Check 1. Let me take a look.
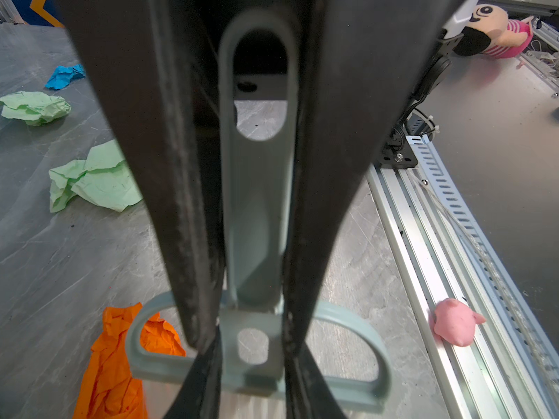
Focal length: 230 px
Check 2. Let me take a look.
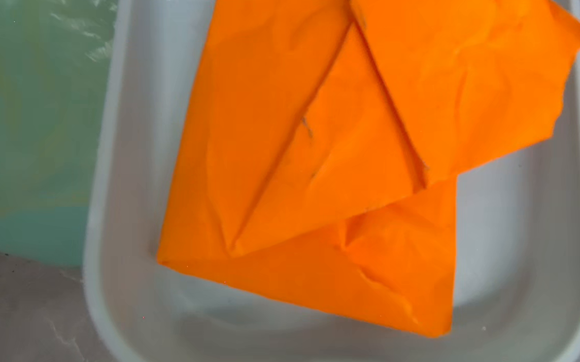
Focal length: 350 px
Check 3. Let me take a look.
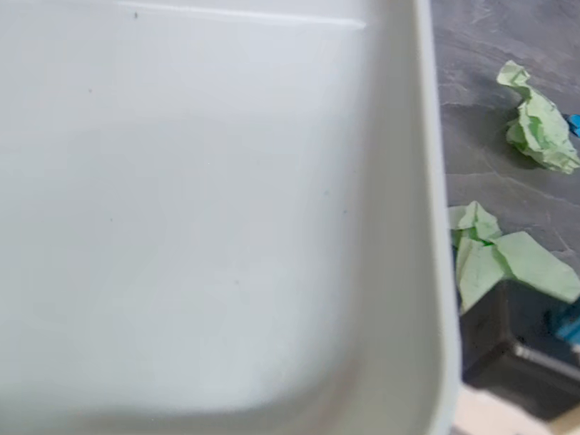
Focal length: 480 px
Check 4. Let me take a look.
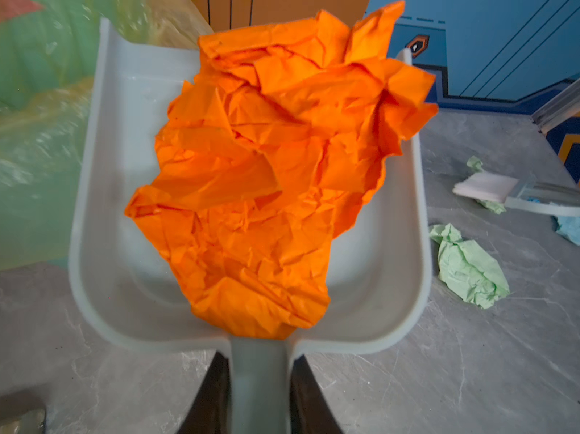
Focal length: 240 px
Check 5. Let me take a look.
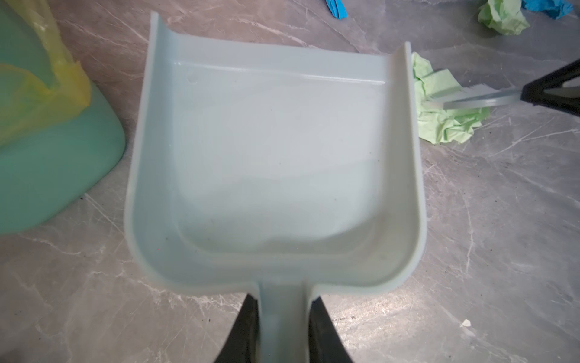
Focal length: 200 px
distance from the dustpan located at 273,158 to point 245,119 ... 1.0 in
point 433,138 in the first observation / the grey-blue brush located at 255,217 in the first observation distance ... 19.0 in
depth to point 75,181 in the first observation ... 9.9 in
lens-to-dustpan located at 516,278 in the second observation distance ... 3.5 in
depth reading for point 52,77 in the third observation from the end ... 4.0 in
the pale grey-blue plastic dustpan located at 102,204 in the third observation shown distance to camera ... 4.0 in
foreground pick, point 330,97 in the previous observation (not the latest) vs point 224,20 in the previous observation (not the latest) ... point 330,97 in the previous observation (not the latest)
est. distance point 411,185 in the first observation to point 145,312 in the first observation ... 15.2 in
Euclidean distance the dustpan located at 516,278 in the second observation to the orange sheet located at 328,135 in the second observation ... 2.7 in
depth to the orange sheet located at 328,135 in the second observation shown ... 3.1 in
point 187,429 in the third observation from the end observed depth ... 3.9 in
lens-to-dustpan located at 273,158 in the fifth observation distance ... 4.3 in
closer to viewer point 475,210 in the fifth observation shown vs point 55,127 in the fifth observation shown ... point 55,127 in the fifth observation shown
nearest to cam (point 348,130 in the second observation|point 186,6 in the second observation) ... point 348,130 in the second observation
